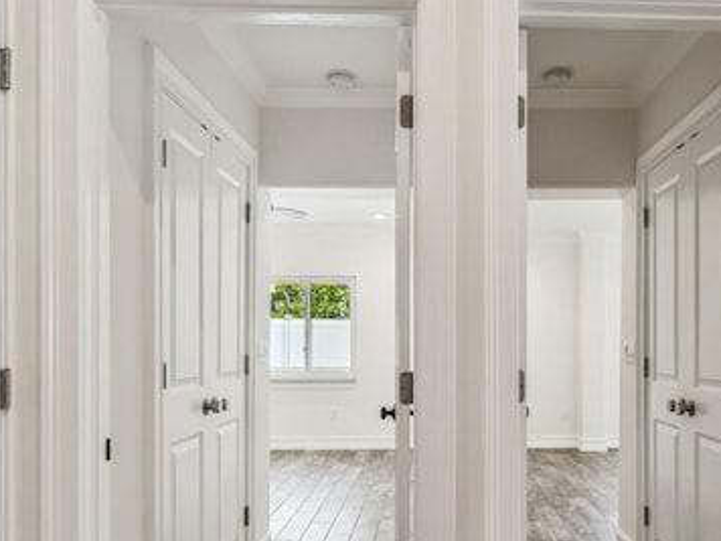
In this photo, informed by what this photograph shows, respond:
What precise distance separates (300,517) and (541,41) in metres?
3.38

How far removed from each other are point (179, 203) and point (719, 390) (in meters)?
2.13

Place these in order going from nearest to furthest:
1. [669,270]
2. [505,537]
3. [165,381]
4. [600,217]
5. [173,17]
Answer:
1. [505,537]
2. [173,17]
3. [165,381]
4. [669,270]
5. [600,217]

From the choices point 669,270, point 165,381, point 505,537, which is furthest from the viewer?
point 669,270

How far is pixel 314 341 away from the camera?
7.61m

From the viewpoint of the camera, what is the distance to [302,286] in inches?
301

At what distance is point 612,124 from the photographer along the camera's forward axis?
3.54m

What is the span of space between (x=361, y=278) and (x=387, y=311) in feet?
1.56

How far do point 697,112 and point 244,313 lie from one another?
2.22 meters

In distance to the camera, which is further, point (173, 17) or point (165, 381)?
point (165, 381)

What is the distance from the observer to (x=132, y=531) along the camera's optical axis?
2068 mm

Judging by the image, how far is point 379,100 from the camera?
3.70 meters

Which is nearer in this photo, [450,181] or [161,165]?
[450,181]

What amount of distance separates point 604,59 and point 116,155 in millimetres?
2257

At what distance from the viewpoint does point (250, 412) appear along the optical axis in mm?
3295

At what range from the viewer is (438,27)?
5.49ft

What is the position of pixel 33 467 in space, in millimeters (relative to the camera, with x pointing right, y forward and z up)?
(-774, 1640, -476)

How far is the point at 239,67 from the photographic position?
325cm

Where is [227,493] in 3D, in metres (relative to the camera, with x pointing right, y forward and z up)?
(-0.58, 2.93, -1.00)

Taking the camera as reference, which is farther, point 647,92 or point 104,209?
point 647,92

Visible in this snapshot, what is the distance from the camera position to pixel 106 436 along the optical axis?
1725 millimetres

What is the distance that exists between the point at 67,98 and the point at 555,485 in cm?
482

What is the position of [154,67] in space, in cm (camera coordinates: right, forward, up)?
(-66, 232, 65)
